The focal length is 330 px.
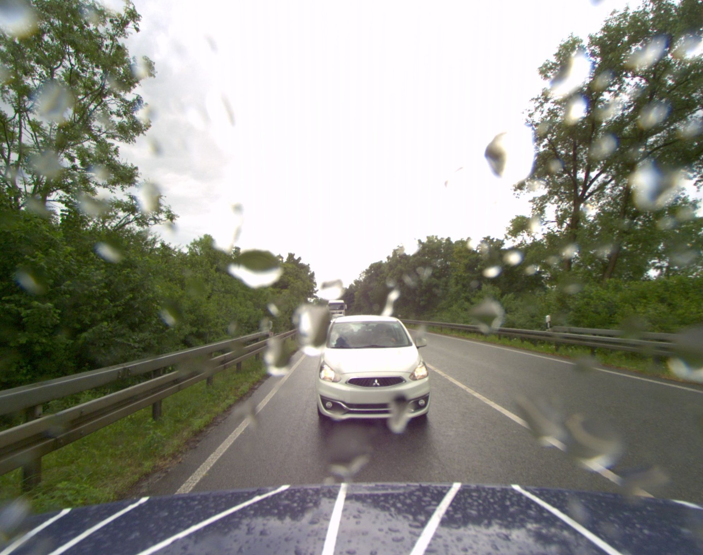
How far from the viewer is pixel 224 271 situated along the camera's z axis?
22.1 meters

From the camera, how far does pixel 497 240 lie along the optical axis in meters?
29.8

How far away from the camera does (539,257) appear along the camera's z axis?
86.7ft

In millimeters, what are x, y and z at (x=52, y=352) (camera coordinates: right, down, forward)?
(-4797, 1204, 5147)

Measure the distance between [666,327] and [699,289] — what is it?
2178 millimetres

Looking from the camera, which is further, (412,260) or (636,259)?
(412,260)

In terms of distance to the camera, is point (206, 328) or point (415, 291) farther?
point (415, 291)

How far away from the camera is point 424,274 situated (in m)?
37.3

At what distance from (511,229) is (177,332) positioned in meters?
28.4

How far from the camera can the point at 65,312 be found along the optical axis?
5.61 metres

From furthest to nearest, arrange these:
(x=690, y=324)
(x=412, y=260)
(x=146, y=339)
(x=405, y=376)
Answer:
1. (x=412, y=260)
2. (x=690, y=324)
3. (x=146, y=339)
4. (x=405, y=376)

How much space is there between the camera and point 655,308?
10.5 metres

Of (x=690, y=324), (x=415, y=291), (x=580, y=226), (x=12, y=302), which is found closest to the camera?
(x=12, y=302)

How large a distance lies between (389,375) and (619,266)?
101 ft

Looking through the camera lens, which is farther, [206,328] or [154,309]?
[206,328]

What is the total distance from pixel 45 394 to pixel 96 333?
1.22 metres

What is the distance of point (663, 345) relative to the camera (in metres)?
7.75

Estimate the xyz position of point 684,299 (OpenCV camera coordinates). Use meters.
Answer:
(10.03, 0.69, 10.20)

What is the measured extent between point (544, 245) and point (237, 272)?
1032 inches

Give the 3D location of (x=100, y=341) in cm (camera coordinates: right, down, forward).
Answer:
(-437, 112, 562)

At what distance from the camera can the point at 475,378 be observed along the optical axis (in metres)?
7.86

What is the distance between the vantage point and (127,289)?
6.74 meters

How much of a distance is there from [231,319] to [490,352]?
31.7ft
